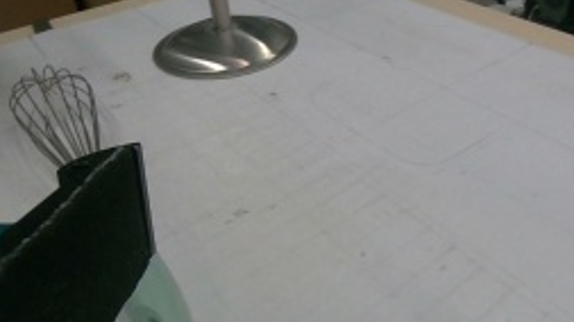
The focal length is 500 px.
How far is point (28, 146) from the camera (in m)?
0.383
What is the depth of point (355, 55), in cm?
48.0
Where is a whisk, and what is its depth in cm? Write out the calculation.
Location: (53, 94)
Endpoints: (26, 129), (93, 95)
Span in pixels = √((93 - 26)² + (129 - 95)²) = 75 px
Actual span ≈ 6.1 cm
Distance from the camera = focal length × actual span / span in pixels = 500 × 6.1 / 75 = 40.7 cm
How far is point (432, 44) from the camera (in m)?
0.493
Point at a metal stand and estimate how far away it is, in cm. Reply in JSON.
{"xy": [225, 46], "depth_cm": 49.3}
